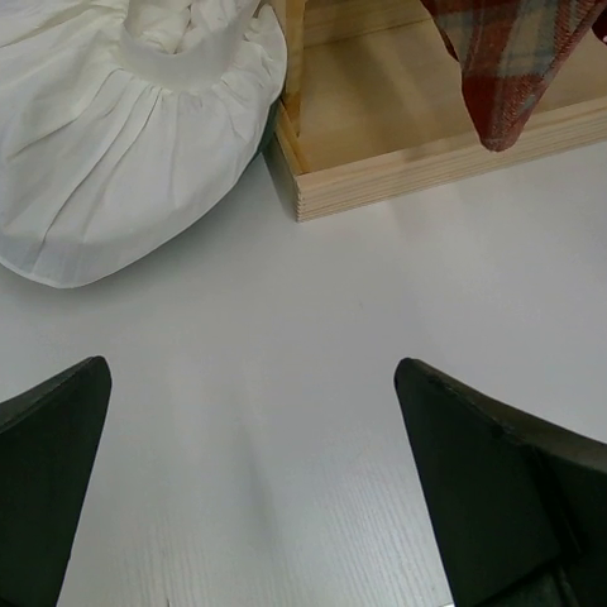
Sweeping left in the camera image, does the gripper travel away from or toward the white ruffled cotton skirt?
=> toward
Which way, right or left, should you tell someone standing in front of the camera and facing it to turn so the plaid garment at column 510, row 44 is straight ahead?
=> left
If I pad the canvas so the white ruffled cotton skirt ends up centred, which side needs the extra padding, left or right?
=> left
